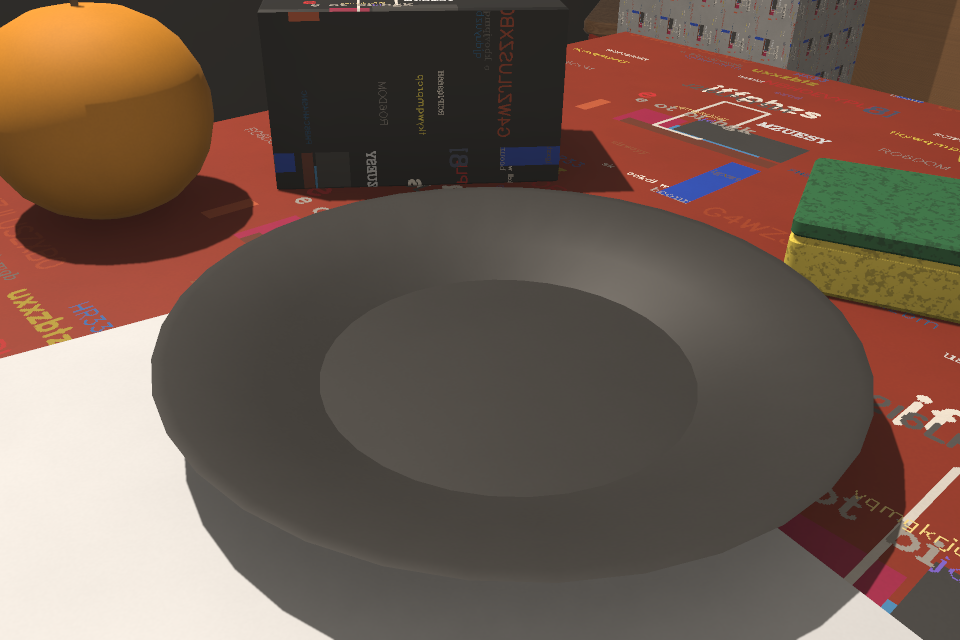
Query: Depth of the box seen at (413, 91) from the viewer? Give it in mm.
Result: 328
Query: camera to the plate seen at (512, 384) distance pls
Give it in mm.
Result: 223
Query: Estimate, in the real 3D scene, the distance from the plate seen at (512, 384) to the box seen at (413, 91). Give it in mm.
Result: 152
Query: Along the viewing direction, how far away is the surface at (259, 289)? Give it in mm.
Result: 242
